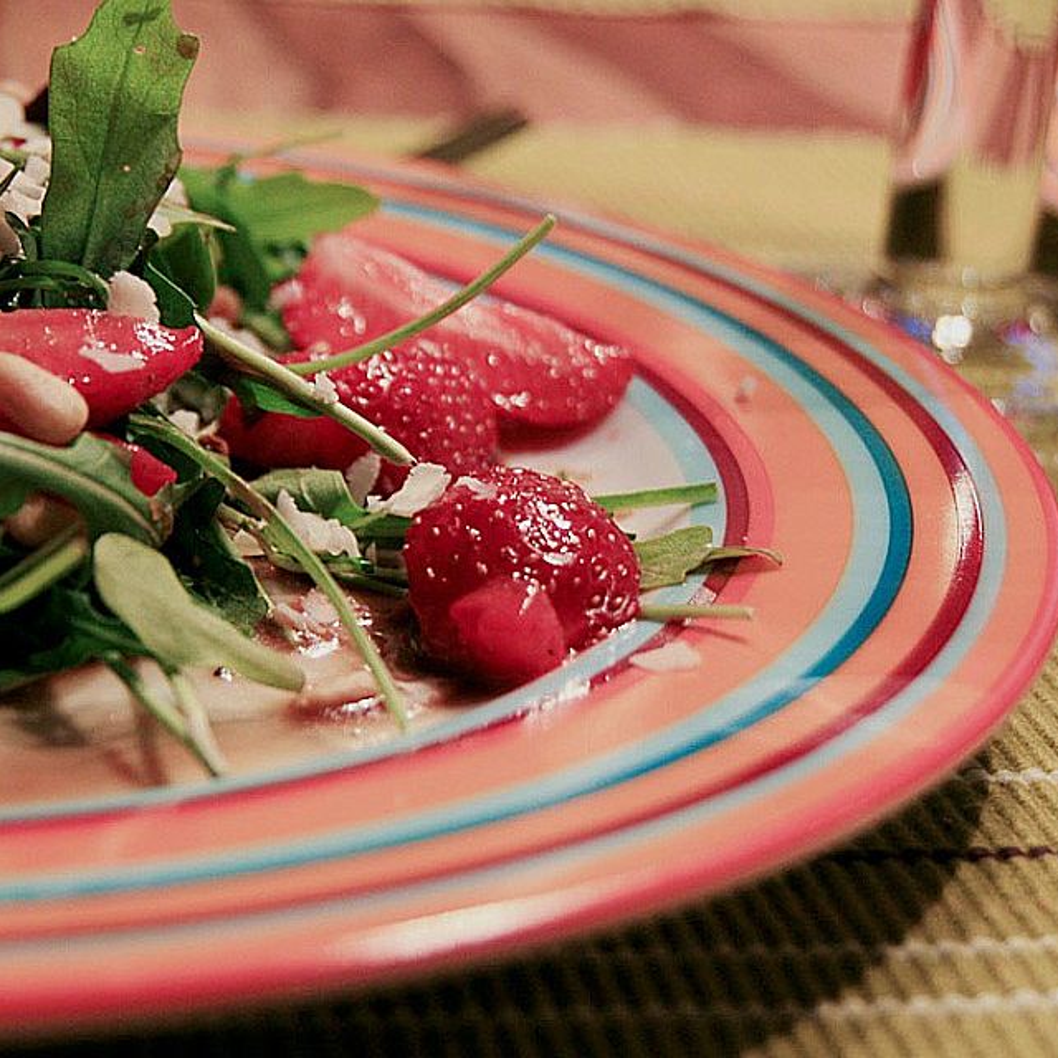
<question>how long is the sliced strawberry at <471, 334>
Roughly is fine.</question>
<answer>46 millimeters</answer>
